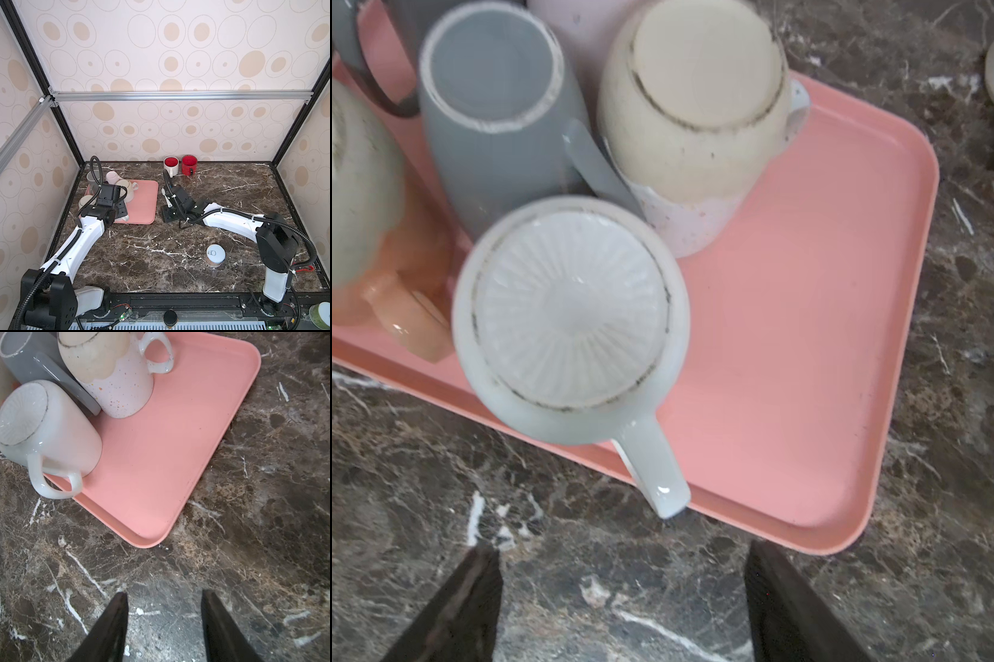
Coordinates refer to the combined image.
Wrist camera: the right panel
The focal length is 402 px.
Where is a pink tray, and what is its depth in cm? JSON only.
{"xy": [798, 355], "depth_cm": 24.6}
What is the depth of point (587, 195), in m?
0.182
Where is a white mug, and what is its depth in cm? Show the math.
Position in the image: (572, 318)
Endpoints: (459, 357), (686, 357)
Size in pixels = 686 - 459 = 227 px
Physical size ~ 8.4 cm
Depth = focal length * physical size / size in pixels = 402 * 8.4 / 227 = 14.9 cm
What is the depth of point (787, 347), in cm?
24.7
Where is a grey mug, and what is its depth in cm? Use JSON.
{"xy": [493, 107], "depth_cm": 14.6}
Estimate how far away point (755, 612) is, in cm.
8.5
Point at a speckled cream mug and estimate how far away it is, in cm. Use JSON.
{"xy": [699, 101], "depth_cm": 16.2}
